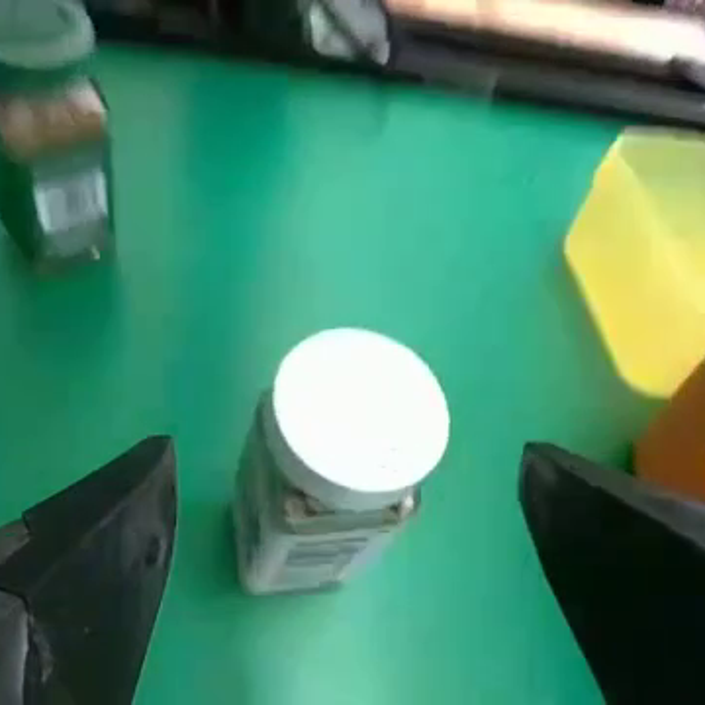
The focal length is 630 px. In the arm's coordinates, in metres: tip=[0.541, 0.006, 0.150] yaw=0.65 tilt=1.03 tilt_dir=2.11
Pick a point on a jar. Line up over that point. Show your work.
Jar: pixel (361, 408)
Going straight down, the gripper lands at: (249, 658)
Gap right in the picture ≈ 0.012 m
Gap up in the picture ≈ 0.035 m
Picture right, in the arm's axes = (cos(yaw), sin(yaw)) = (cos(0.65), sin(0.65)) = (0.796, 0.605)
Picture up, in the arm's axes = (-sin(yaw), cos(yaw)) = (-0.605, 0.796)
Move = gap right × picture right + gap up × picture up = 0.012 × (0.796, 0.605) + 0.035 × (-0.605, 0.796) = (-0.012, 0.035) m
Goal = tip + move = (0.541, 0.006) + (-0.012, 0.035) = (0.529, 0.041) m
Length of the move = √((-0.012)² + 0.035²) = 0.037 m
Lined up before moving (within 0.02 m)? 0.037 ≥ 0.02, so no
